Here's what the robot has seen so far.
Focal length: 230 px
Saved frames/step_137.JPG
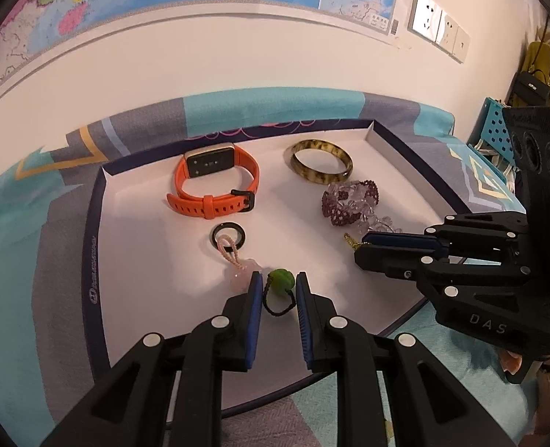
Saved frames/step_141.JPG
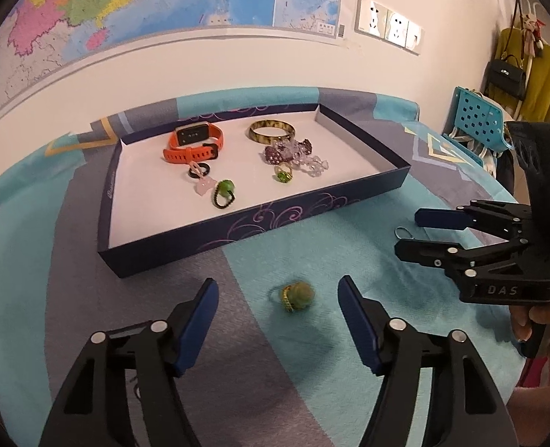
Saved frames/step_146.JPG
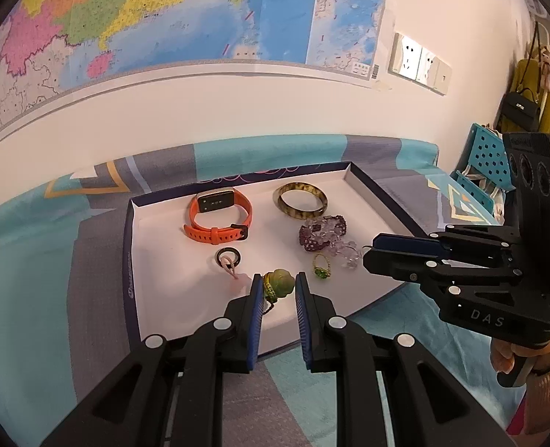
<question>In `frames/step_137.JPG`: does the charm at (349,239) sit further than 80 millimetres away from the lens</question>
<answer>Yes</answer>
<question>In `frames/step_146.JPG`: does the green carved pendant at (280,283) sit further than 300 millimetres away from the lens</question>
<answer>No</answer>
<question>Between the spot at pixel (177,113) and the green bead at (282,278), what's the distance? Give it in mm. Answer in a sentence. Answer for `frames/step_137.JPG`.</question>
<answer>The segment joining the spot at pixel (177,113) and the green bead at (282,278) has a length of 195 millimetres.</answer>
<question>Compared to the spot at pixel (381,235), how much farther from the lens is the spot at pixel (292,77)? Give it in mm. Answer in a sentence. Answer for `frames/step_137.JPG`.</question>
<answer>The depth of the spot at pixel (292,77) minus the depth of the spot at pixel (381,235) comes out to 103 millimetres.</answer>
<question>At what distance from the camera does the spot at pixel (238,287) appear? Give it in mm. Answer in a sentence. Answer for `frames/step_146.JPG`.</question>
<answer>The spot at pixel (238,287) has a depth from the camera of 184 millimetres.</answer>
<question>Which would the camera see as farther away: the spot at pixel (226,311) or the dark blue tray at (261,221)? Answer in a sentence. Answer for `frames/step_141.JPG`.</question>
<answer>Of the spot at pixel (226,311) and the dark blue tray at (261,221), the camera is farther from the dark blue tray at (261,221).</answer>
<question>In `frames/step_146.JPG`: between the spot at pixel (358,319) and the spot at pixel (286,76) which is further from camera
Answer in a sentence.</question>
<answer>Of the pair the spot at pixel (358,319) and the spot at pixel (286,76), the one farther out is the spot at pixel (286,76).</answer>
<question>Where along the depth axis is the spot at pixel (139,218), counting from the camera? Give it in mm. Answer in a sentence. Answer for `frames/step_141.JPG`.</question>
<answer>The distance from the camera to the spot at pixel (139,218) is 169 millimetres.</answer>
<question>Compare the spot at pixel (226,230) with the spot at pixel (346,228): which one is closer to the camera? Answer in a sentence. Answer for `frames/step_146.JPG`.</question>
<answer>Weighing the spot at pixel (226,230) against the spot at pixel (346,228) for camera distance, the nearer is the spot at pixel (226,230).</answer>
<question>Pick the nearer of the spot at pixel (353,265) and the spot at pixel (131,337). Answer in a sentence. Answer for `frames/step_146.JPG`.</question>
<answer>Comparing the spot at pixel (353,265) and the spot at pixel (131,337), the smaller distance from the camera belongs to the spot at pixel (131,337).</answer>
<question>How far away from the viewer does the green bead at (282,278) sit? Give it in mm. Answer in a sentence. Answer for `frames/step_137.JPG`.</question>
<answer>The green bead at (282,278) has a depth from the camera of 123 millimetres.</answer>
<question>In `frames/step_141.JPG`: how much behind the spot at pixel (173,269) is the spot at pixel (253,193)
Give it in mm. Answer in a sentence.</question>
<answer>The spot at pixel (253,193) is farther from the camera than the spot at pixel (173,269) by 57 millimetres.</answer>
